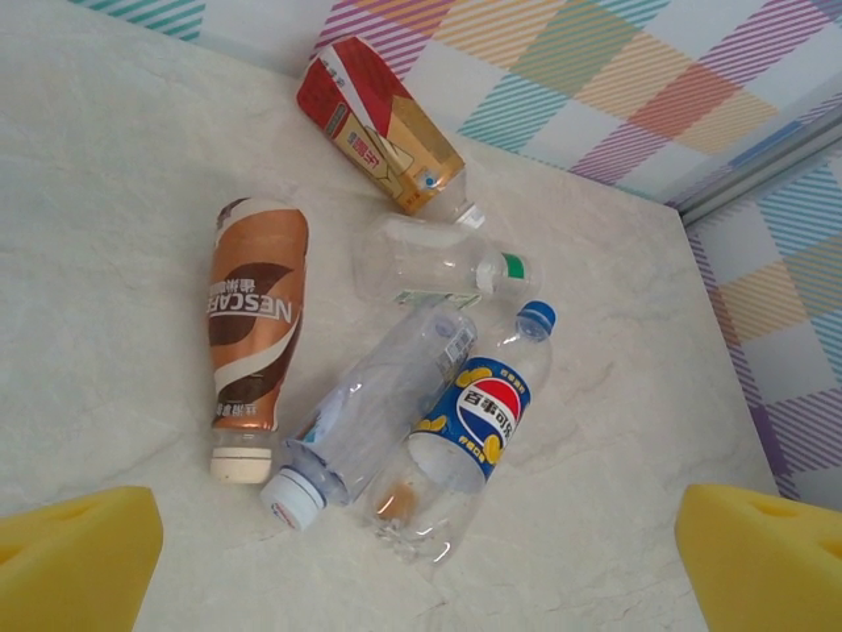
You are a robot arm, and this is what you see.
(1) If someone slid the brown bottle at (255,302) farther out on the gripper's same side, would it move left or right as seen by the camera?
Solution: Left
(2) A graduated filter darkens the photo progressively toward its bottom edge. Which of the blue-labelled bottle at (422,500) or the brown bottle at (255,302) gets darkened more?
Solution: The blue-labelled bottle
(3) Which side of the brown bottle at (255,302) is its near side to the gripper, left or right, as the camera sees it?
Solution: Right
(4) Which of the brown bottle at (255,302) or the blue-labelled bottle at (422,500) survives longer if the picture is cropped upward from its bottom?
Solution: The brown bottle
